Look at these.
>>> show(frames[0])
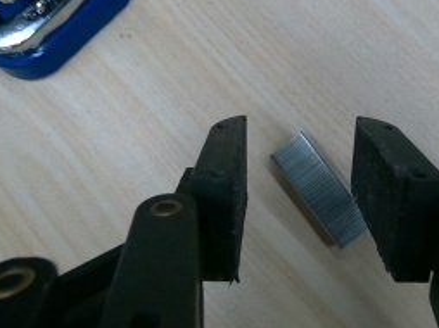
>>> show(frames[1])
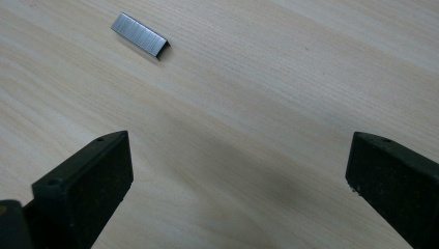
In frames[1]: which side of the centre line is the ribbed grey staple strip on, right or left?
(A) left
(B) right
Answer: A
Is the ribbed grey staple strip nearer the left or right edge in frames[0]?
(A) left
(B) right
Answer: B
